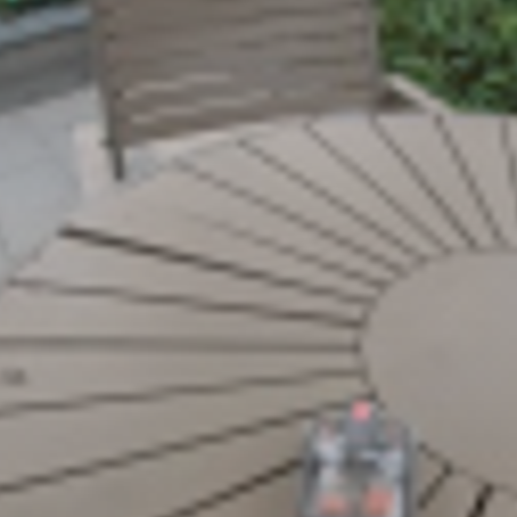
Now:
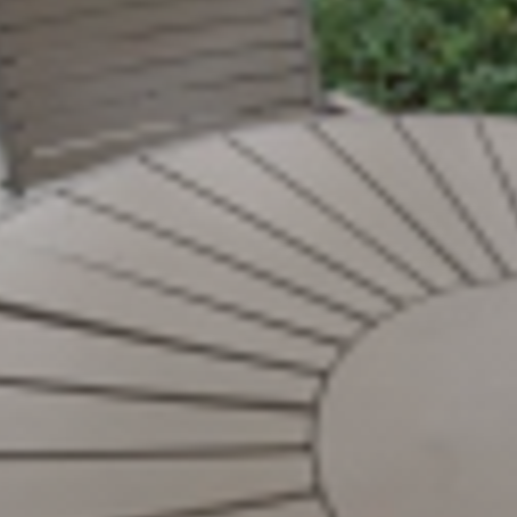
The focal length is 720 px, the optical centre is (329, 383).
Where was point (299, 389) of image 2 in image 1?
[352, 311]
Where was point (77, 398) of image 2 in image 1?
[206, 311]
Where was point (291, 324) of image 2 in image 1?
[346, 268]
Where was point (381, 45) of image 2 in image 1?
[442, 20]
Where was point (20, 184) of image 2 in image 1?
[118, 144]
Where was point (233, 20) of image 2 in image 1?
[306, 10]
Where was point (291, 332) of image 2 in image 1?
[346, 275]
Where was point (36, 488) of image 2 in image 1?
[182, 364]
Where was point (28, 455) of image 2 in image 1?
[175, 345]
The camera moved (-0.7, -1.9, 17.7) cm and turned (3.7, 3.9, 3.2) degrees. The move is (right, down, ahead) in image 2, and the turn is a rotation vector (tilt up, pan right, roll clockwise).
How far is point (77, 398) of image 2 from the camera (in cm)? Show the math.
Same point in image 1: (206, 311)
Lens distortion: too large to triangulate
Depth by eye ≈ 31.6 cm
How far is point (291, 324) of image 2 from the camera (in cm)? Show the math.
Same point in image 1: (346, 268)
Lens distortion: small
Corrected for the turn = (346, 268) rotated by (-3.7, -3.9, -3.2) degrees = (292, 316)
Shift in y = 316 - 324 = -8 px, too small to triangulate
Depth by eye ≈ 36.3 cm
